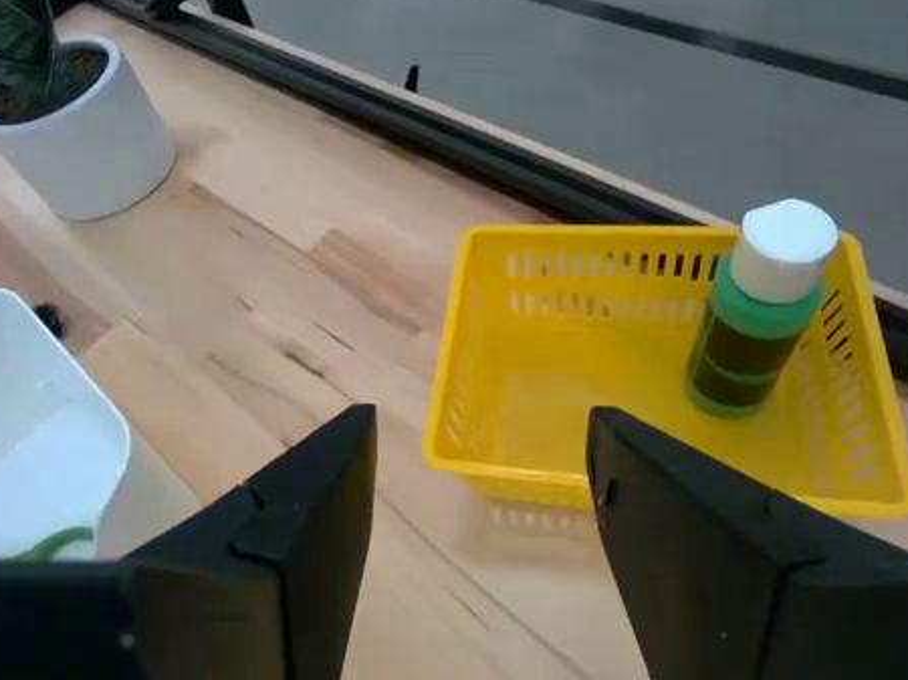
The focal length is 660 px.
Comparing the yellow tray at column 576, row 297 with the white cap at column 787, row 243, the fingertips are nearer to the white cap.
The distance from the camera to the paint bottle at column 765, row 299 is 21 centimetres.
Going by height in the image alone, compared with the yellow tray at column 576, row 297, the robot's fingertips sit lower.
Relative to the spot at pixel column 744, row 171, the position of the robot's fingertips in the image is lower.
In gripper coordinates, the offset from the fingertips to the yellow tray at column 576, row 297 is 6 centimetres right, 4 centimetres down and 19 centimetres forward.
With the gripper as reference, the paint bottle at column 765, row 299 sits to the right.
